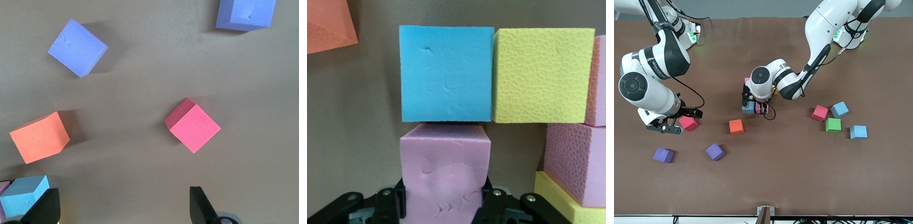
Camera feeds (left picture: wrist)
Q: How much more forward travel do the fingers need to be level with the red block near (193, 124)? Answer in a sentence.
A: The along-axis distance from the fingertips to the red block near (193, 124) works out to 19.0 cm.
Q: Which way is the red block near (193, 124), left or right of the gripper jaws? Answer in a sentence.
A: From the hand's current position, the red block near (193, 124) is to the right.
